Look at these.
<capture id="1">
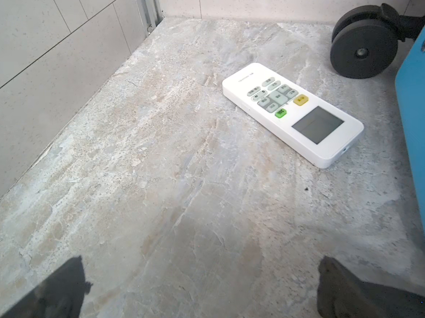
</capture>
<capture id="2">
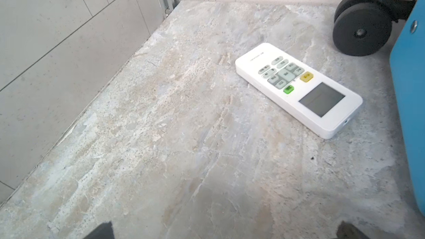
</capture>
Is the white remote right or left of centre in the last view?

right

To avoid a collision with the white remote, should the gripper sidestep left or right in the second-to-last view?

left

